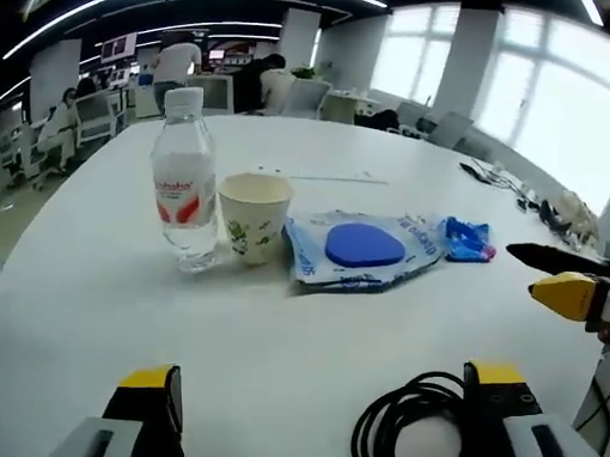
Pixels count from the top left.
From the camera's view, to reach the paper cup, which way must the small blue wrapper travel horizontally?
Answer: Left
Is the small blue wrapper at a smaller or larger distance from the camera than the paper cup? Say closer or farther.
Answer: Farther
